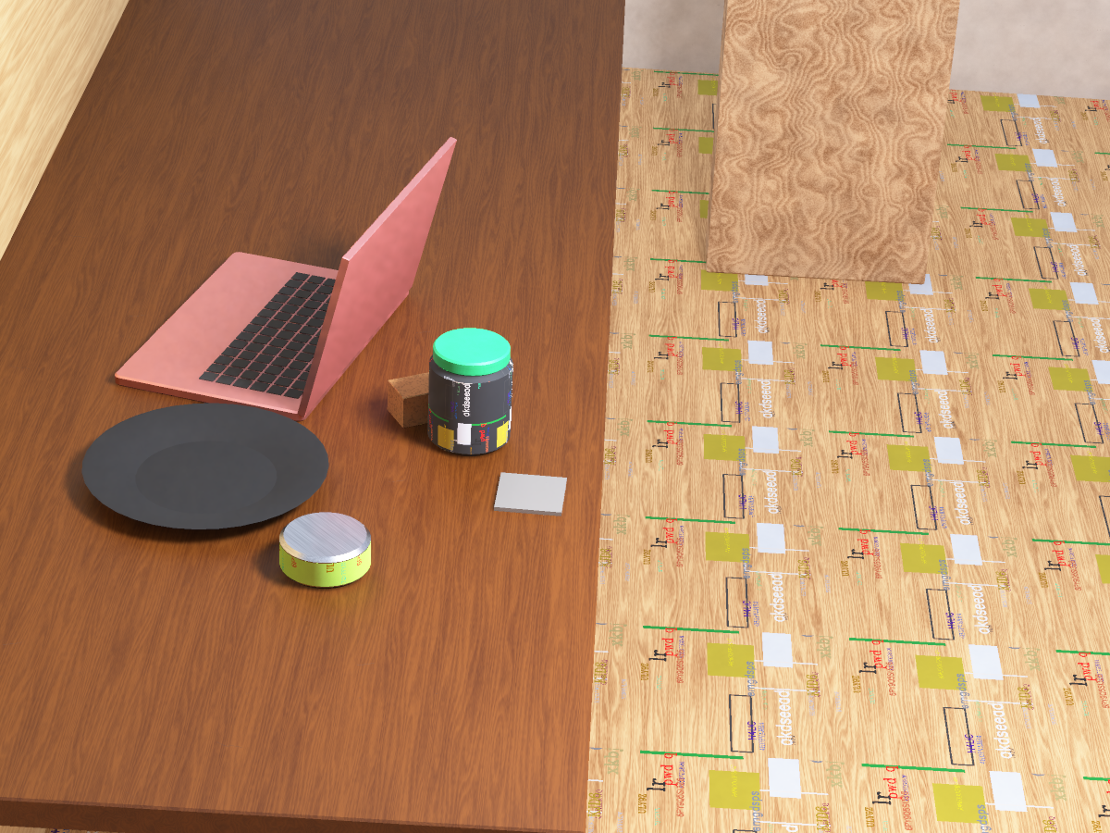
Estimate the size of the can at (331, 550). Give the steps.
Real size ≈ 8.3 cm
Opposite edges: (279, 550), (370, 550)
Size in the image = 370 - 279 = 91 px
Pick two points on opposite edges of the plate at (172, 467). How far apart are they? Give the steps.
Real size ≈ 23.7 cm
Opposite edges: (82, 471), (327, 461)
Size in the image = √((327 - 82)² + (471 - 461)²) = 245 px
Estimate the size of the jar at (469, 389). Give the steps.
Real size ≈ 12.8 cm
Opposite edges: (467, 456), (472, 328)
Size in the image = √((472 - 467)² + (456 - 328)²) = 128 px
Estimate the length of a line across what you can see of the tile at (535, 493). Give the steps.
Real size ≈ 6.5 cm
Opposite edges: (497, 491), (563, 496)
Size in the image = √((563 - 497)² + (496 - 491)²) = 66 px
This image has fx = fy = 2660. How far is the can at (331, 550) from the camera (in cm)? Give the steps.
Distance = focal length · real size / size in the image = 2660 · 8.3 / 91 = 242.6 cm
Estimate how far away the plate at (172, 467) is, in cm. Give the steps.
Distance = focal length · real size / size in the image = 2660 · 23.7 / 245 = 257.3 cm
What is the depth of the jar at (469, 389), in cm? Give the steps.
Distance = focal length · real size / size in the image = 2660 · 12.8 / 128 = 266.0 cm
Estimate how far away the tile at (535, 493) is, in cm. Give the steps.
Distance = focal length · real size / size in the image = 2660 · 6.5 / 66 = 262.0 cm
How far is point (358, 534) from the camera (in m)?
2.471
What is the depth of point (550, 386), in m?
2.803
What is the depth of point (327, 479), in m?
2.620
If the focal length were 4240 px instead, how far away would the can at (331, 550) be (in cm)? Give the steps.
Distance = focal length · real size / size in the image = 4240 · 8.3 / 91 = 386.7 cm
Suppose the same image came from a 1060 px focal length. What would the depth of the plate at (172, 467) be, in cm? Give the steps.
Distance = focal length · real size / size in the image = 1060 · 23.7 / 245 = 102.5 cm
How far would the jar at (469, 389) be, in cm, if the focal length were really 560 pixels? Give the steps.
Distance = focal length · real size / size in the image = 560 · 12.8 / 128 = 56.0 cm
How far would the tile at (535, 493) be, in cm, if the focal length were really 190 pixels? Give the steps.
Distance = focal length · real size / size in the image = 190 · 6.5 / 66 = 18.7 cm
